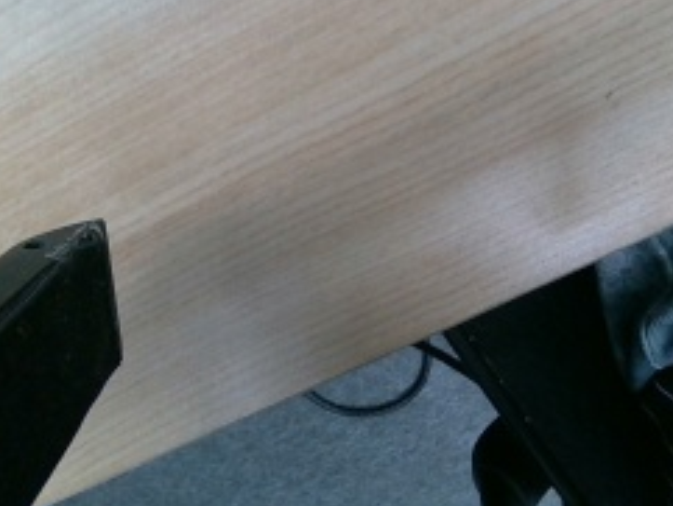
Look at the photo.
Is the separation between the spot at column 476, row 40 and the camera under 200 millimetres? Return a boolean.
True
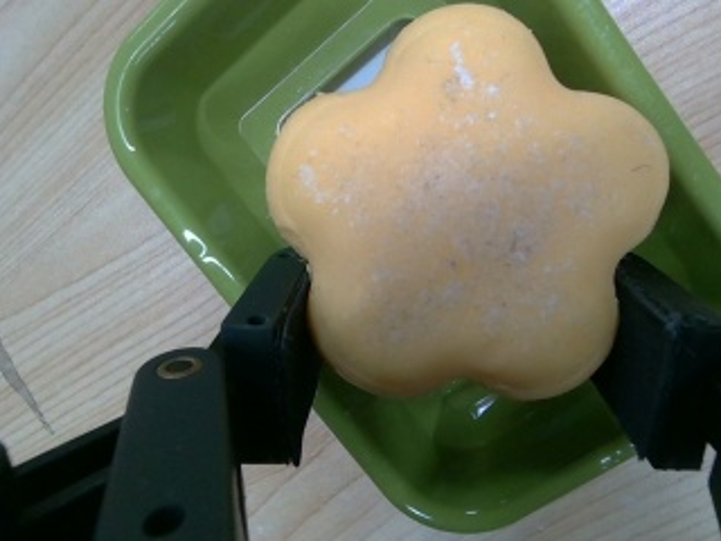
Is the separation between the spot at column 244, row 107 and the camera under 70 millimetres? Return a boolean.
False
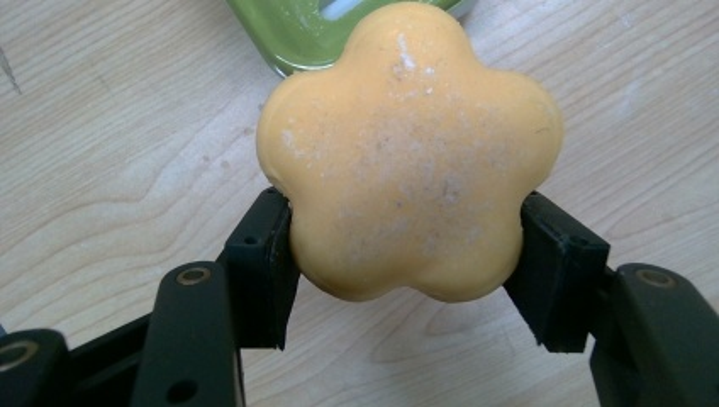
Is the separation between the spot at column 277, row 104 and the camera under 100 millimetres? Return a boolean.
True
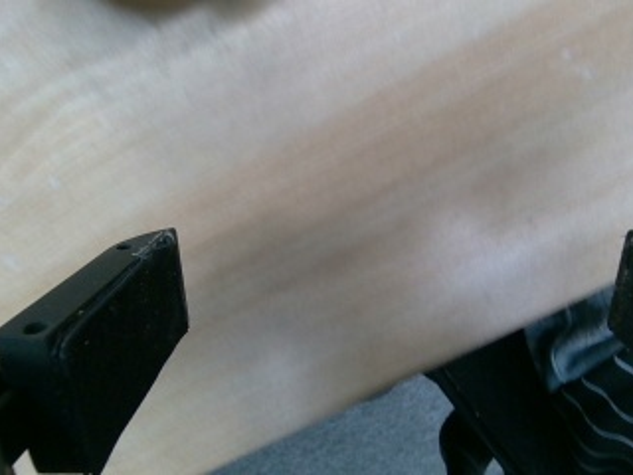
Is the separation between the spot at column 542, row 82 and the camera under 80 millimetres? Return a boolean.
False
